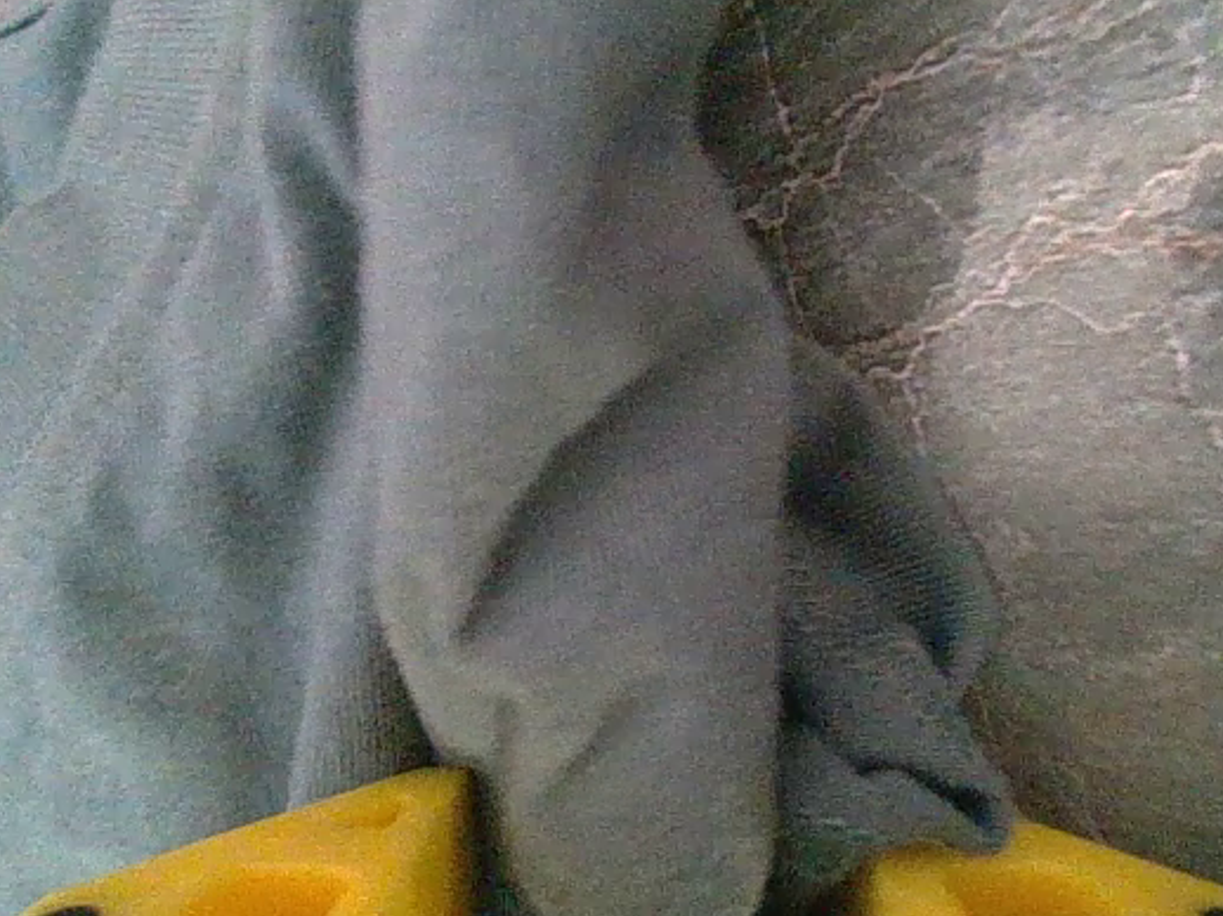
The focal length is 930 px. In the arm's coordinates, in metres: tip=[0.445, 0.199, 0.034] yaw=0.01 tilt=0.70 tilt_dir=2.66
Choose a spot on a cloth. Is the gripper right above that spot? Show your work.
Cloth: at (383, 376)
Spot straight below the gripper: (646, 811)
Gap right in the picture ≈ -0.014 m
Gap up in the picture ≈ 0.044 m
Picture right, in the arm's axes = (cos(yaw), sin(yaw)) = (cos(0.01), sin(0.01)) = (1.000, 0.010)
Picture up, in the arm's axes = (-sin(yaw), cos(yaw)) = (-0.010, 1.000)
Move = gap right × picture right + gap up × picture up = -0.014 × (1.000, 0.010) + 0.044 × (-0.010, 1.000) = (-0.014, 0.044) m
Target = tip + move = (0.445, 0.199) + (-0.014, 0.044) = (0.431, 0.243) m
Length of the move = √((-0.014)² + 0.044²) = 0.046 m
Lined up (within 0.02 m)? 0.046 ≥ 0.02, so no
